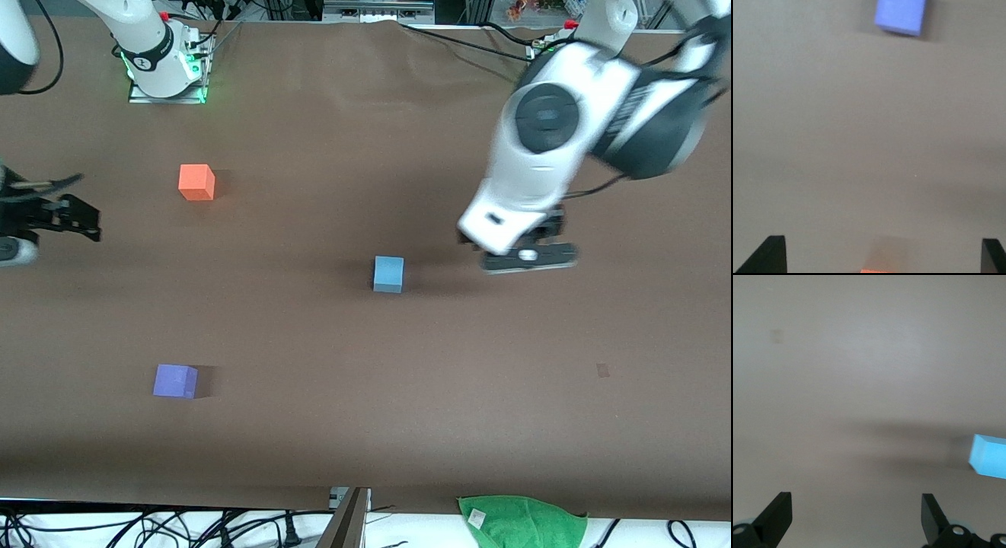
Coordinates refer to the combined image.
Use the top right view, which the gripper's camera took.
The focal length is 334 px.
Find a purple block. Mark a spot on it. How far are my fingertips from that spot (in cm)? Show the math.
Where the fingertips would meet: at (886, 244), depth ≈ 16.4 cm
Purple block: at (900, 5), depth ≈ 43.1 cm
Forward = object depth - fingertip depth = 43.1 - 16.4 = 26.7 cm
Right of the fingertips ≈ 0.1 cm
Down from the fingertips ≈ -21.3 cm
Distance = √(forward² + right² + down²) = √(26.7² + 0.1² + (-21.3)²) = 34.2 cm
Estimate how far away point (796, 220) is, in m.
0.547
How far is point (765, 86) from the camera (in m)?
0.515
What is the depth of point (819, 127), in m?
0.521
